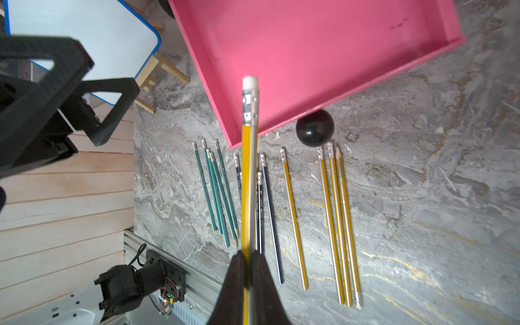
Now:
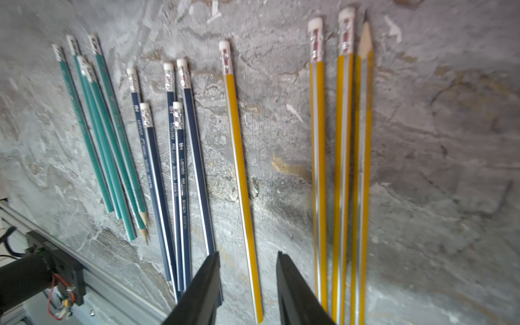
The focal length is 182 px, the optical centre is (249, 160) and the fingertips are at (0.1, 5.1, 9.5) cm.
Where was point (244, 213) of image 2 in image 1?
[294, 225]
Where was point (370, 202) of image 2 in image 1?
[351, 216]
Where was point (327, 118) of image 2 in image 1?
[328, 180]
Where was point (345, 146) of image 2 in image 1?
[336, 191]
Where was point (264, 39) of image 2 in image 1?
[299, 148]
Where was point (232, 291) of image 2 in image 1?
[289, 273]
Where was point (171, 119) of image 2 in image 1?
[256, 179]
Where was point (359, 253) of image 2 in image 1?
[349, 242]
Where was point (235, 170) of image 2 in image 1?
[289, 203]
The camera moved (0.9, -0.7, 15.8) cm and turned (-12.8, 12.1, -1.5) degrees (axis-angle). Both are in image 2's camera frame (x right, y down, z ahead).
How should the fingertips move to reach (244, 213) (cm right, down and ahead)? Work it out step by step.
Match in image 1: (294, 225)
Lens distortion: small, but non-square pixels can throw off triangulation
Depth ≈ 13.0 cm
Right of the camera ≈ -0.4 cm
Down from the camera ≈ 3.5 cm
Offset = (right, down, depth) − fingertips = (-0.4, 3.5, 13.0) − (0.1, 5.1, 9.5) = (-0.5, -1.6, 3.5) cm
Would closing now pinch that exact spot? no
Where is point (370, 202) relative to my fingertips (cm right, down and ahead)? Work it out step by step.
Match in image 1: (351, 216)
Lens distortion: small
With the camera's turn undone = (351, 216) rotated by (12.8, -12.1, 1.5) degrees = (301, 173)
Shift in x = 301 − 370 = -69 px
Pixels from centre = 301 − 249 = 52 px
Depth = (focal length × move right − pixels from centre × move ahead) ÷ shift = (182 × 0.9 − 52 × 15.8) ÷ (-69) = (163.8 − 821.6) ÷ (-69) = -657.8 ÷ (-69) = 9.5 cm
Right of the camera = (x − centre x) × depth ÷ focal length = (370 − 249) × 9.5 ÷ 182 = 6.3 cm
Down from the camera = (y − centre y) × depth ÷ focal length = (202 − 160) × 9.5 ÷ 182 = 2.2 cm
Offset = (right, down, depth) − fingertips = (6.3, 2.2, 9.5) − (0.1, 5.1, 9.5) = (6.2, -2.9, 0.0) cm
Would closing now pinch that exact spot? no
